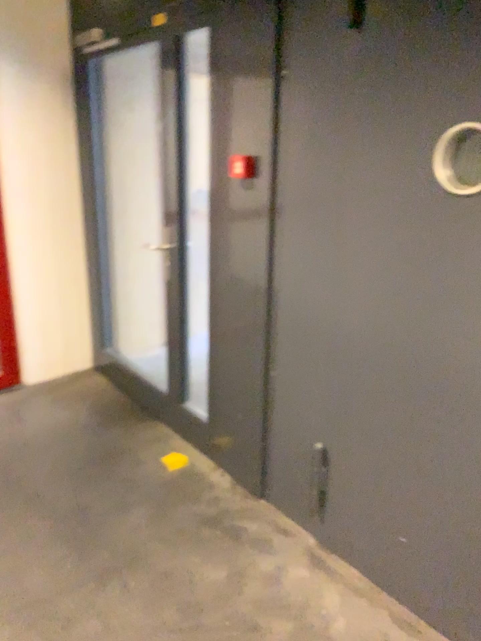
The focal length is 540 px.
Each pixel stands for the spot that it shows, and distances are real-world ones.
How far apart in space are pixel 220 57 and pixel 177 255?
3.26ft

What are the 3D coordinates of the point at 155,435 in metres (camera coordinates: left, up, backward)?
(0.47, -0.68, -3.02)

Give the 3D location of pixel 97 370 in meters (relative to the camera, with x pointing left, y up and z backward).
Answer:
(1.00, -0.40, -3.81)

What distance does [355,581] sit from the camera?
6.72ft

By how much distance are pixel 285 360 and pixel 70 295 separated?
78.6 inches

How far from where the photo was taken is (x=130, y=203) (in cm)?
379

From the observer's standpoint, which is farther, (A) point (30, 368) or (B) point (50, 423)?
(A) point (30, 368)

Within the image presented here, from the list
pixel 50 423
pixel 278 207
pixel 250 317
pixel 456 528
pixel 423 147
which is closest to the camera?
pixel 423 147

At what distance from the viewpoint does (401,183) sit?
1.69 m

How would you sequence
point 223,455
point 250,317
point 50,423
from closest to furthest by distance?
point 250,317 → point 223,455 → point 50,423

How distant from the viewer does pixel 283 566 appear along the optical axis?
2.11 metres

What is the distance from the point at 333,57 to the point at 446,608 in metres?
1.89

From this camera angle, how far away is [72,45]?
130 inches

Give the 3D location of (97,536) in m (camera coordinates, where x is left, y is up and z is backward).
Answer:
(0.59, -0.92, -2.24)

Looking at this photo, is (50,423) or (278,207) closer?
(278,207)

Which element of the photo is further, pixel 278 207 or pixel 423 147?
pixel 278 207

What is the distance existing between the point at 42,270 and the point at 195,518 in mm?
1981

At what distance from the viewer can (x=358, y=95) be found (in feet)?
5.79

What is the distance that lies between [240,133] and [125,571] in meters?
1.80

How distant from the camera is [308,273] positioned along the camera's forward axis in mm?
2092

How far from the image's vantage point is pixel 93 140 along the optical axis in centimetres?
342

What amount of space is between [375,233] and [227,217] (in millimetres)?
828

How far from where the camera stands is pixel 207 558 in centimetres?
214
